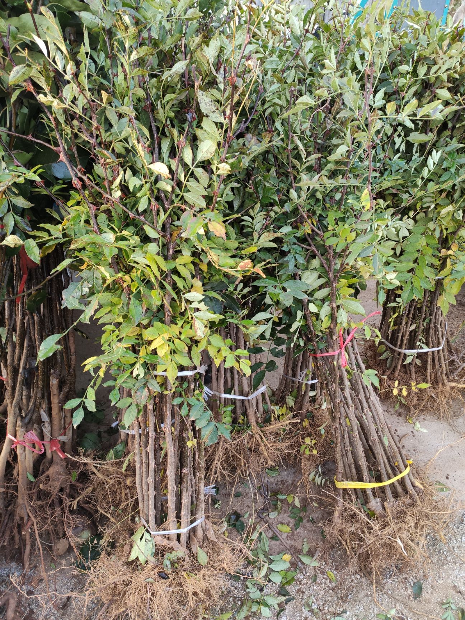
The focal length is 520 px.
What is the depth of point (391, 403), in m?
1.341
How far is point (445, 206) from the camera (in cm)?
102.9
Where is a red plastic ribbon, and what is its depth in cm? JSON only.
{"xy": [344, 343], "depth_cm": 93.4}
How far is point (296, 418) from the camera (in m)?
1.142
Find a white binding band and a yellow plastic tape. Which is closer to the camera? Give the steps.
White binding band: pixel (417, 350), depth: about 127.6 cm
Yellow plastic tape: pixel (371, 483), depth: about 93.5 cm
Compare the depths: 93.5 < 127.6
Closer: yellow plastic tape
